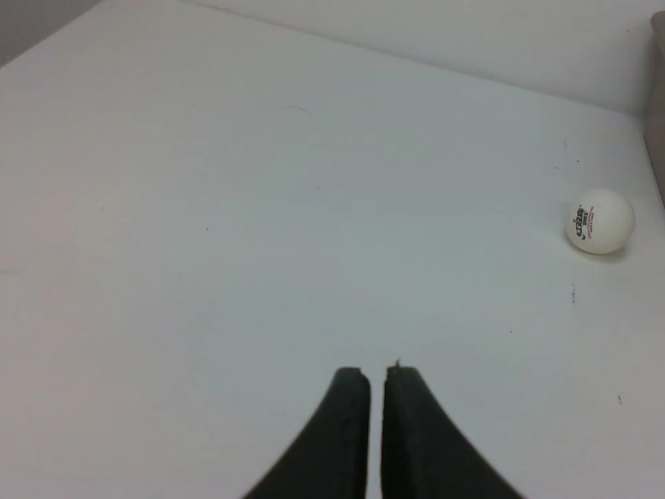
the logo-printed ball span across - 1.5 inches.
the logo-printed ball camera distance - 14.6 inches.
